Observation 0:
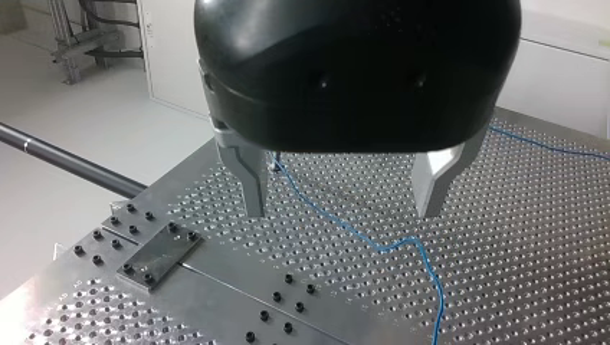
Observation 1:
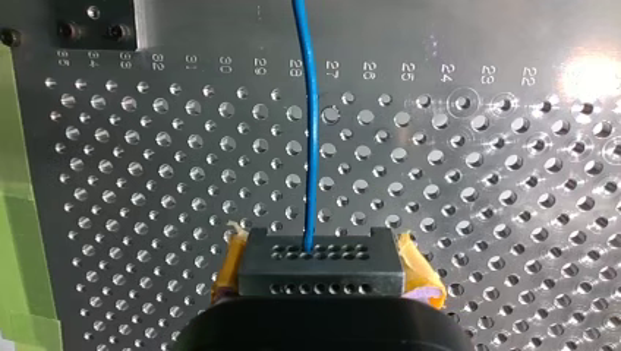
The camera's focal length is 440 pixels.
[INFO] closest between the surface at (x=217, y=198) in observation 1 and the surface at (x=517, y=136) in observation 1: The surface at (x=517, y=136) in observation 1.
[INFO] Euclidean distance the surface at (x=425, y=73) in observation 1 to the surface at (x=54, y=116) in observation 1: 0.22 meters.
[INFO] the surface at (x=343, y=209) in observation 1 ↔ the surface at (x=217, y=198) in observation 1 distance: 0.08 meters.
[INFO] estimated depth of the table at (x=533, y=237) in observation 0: 0.66 meters.
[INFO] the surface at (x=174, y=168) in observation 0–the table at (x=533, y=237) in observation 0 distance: 0.55 meters.
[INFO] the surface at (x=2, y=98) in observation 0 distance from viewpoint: 1.96 meters.
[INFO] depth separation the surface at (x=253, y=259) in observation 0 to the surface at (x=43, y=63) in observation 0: 1.69 meters.
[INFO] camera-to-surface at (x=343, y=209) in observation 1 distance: 0.26 meters.
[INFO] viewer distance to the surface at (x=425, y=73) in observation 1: 0.23 meters.
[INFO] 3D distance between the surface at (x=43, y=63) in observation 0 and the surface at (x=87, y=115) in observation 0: 0.59 meters.
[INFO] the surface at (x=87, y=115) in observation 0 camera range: 1.93 meters.
